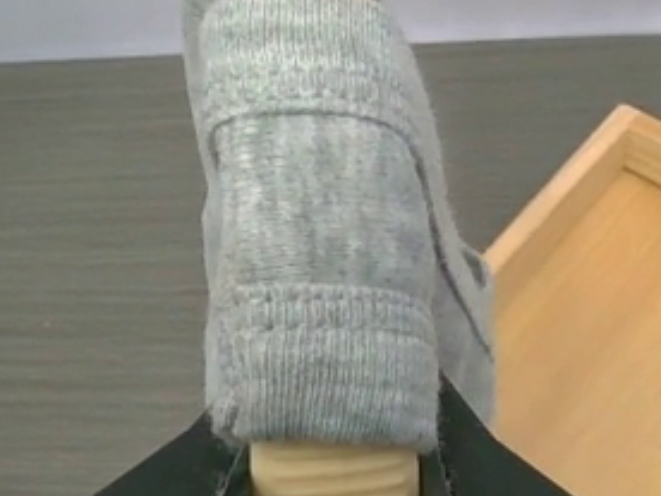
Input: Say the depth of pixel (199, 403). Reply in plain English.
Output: The camera is separated from pixel (199, 403) by 24.9 in.
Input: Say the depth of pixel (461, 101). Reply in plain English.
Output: The camera is separated from pixel (461, 101) by 29.2 in.
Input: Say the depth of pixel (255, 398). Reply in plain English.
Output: The camera is separated from pixel (255, 398) by 3.7 in.
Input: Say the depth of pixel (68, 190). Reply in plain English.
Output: The camera is separated from pixel (68, 190) by 30.1 in.
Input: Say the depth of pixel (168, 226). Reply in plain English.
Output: The camera is separated from pixel (168, 226) by 28.5 in.
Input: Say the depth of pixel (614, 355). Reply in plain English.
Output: The camera is separated from pixel (614, 355) by 23.1 in.
